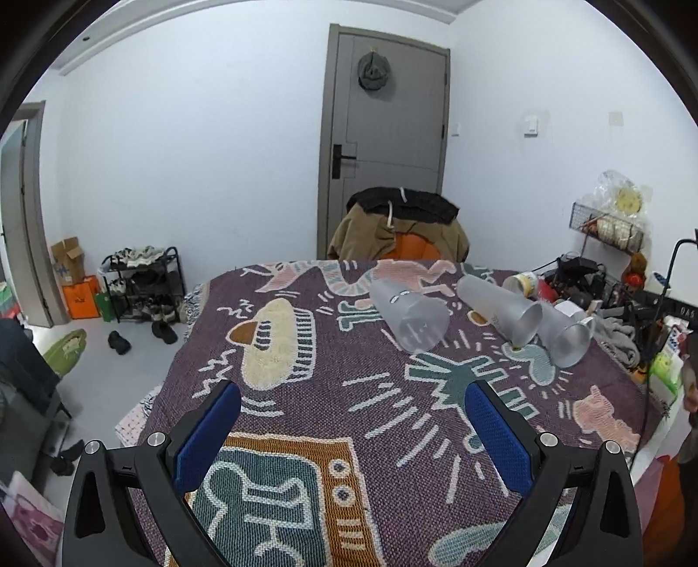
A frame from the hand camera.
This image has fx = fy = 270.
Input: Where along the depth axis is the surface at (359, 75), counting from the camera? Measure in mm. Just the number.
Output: 1288
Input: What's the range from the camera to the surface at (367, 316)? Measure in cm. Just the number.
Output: 47.5
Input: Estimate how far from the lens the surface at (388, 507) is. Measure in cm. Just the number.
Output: 18.7
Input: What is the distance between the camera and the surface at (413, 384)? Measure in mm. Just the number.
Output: 334
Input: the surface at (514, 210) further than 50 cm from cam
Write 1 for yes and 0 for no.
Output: 1
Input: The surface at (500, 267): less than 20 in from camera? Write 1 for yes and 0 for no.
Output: 0
